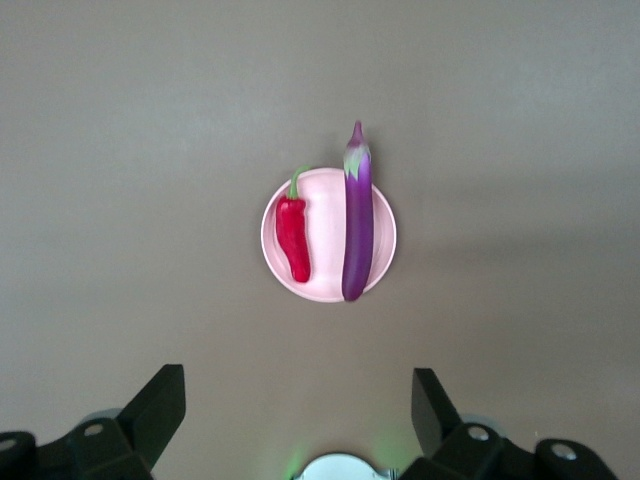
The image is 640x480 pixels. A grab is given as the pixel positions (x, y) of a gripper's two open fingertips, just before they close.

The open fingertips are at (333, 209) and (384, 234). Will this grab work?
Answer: Yes

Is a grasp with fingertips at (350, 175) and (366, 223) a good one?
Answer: No

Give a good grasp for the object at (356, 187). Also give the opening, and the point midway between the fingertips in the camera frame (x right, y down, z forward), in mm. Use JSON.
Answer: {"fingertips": [[338, 216], [380, 216]], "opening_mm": 59, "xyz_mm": [51, -39, 543]}

